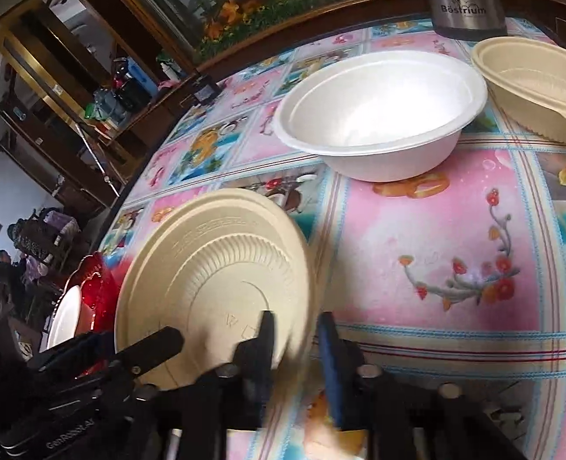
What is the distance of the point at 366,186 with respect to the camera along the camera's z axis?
184mm

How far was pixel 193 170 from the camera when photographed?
1.158ft

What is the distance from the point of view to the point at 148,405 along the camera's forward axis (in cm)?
5.8

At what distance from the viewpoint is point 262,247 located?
0.547ft

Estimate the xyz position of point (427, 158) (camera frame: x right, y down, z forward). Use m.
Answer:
(0.082, -0.043, 0.136)

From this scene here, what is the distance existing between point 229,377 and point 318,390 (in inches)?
2.88

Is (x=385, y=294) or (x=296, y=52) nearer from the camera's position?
(x=385, y=294)

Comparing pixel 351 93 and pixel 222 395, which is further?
pixel 351 93

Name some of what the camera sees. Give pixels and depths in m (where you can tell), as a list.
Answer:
- white bowl [380, 113]: 0.209 m
- red scalloped plate [93, 292]
- beige plate [219, 283]: 0.178 m
- beige bowl [550, 86]

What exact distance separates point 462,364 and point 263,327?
96mm

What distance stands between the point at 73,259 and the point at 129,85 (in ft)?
7.372

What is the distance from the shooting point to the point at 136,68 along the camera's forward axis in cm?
128.5

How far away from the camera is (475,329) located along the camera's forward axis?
0.100m

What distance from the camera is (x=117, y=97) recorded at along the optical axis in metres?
1.416

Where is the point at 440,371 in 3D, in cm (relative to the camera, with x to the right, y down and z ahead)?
(7.4, 6.6, 9.8)

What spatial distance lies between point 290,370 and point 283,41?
4.308 feet

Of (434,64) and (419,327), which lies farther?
(434,64)

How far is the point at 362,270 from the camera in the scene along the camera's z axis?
151 mm
